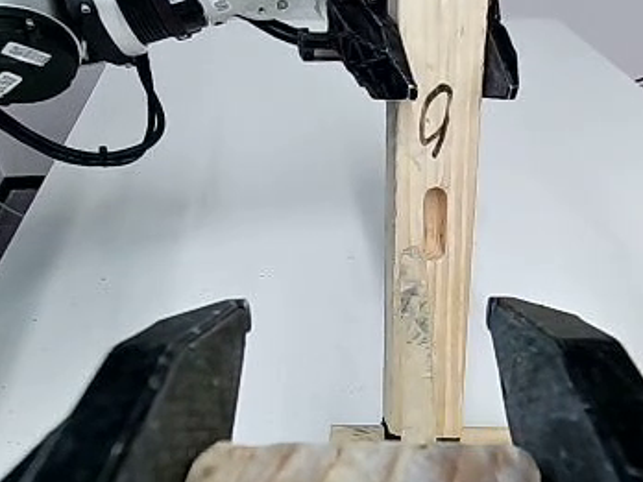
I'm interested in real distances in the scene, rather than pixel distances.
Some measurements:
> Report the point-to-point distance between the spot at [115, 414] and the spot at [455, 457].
4.1 centimetres
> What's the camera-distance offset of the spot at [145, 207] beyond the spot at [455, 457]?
45.1 centimetres
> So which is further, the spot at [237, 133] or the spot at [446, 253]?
The spot at [237, 133]
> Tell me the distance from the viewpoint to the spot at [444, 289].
24.1 centimetres
